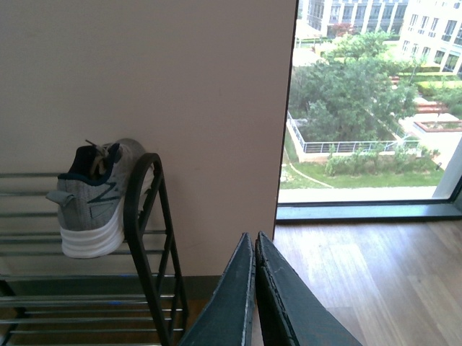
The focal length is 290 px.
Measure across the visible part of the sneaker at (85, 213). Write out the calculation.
Actual size ≈ 16.4 cm
Edges: (75, 257), (102, 146)
Size in the image = √((102 - 75)² + (257 - 146)²) = 114 px
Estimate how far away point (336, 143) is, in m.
1.060
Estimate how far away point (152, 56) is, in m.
0.484
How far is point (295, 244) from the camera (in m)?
1.065
